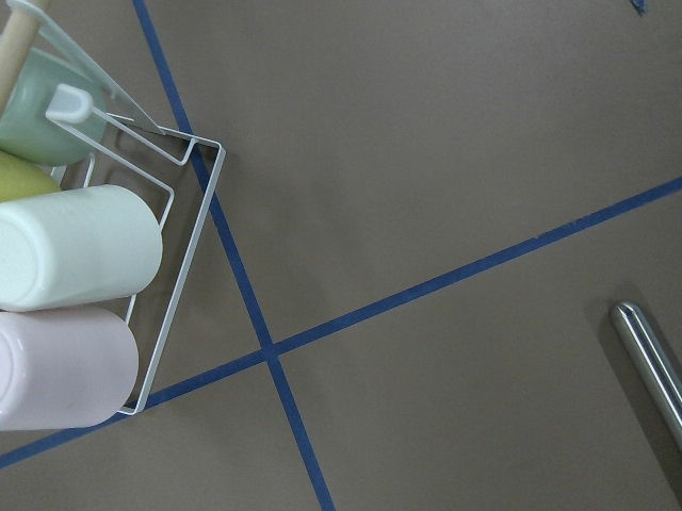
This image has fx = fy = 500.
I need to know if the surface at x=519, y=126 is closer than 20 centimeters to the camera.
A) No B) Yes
A) No
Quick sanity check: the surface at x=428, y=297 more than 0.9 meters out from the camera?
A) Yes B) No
B) No
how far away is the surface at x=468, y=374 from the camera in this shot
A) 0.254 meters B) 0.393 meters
B) 0.393 meters
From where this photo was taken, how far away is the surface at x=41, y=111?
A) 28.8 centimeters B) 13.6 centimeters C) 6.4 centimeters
A) 28.8 centimeters
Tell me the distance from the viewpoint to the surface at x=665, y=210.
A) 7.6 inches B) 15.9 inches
B) 15.9 inches
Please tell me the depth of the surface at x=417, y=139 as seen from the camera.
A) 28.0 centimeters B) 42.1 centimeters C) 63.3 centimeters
B) 42.1 centimeters
